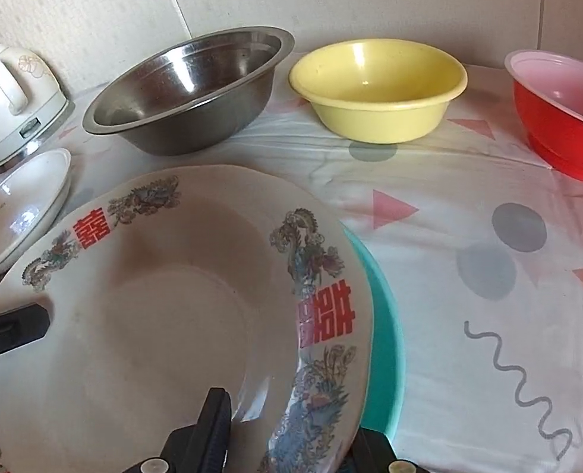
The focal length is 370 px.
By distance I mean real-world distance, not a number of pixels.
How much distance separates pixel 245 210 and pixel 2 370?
0.148m

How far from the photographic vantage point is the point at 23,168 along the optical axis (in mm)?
300

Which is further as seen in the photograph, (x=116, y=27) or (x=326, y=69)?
(x=116, y=27)

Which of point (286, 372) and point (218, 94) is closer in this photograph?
point (286, 372)

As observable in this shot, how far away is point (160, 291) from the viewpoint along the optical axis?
16.9 centimetres

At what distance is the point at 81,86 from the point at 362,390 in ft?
1.935

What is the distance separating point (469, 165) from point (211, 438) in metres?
0.199

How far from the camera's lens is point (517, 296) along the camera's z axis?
0.140 meters

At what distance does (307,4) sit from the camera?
1.100 feet

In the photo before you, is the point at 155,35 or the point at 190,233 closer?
the point at 190,233

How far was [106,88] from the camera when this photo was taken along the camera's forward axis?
28.8 cm

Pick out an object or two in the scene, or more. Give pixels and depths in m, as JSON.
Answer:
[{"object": "teal plate", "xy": [383, 337], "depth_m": 0.131}]

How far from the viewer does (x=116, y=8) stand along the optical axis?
1.196 ft

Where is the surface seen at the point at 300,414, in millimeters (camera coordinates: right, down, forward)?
(3, 51, 96)

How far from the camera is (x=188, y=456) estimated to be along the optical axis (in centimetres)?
7.4

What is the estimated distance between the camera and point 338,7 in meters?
0.330

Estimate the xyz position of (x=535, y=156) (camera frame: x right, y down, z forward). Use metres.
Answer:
(0.159, -0.060, 0.198)

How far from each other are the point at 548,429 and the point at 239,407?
12.2cm
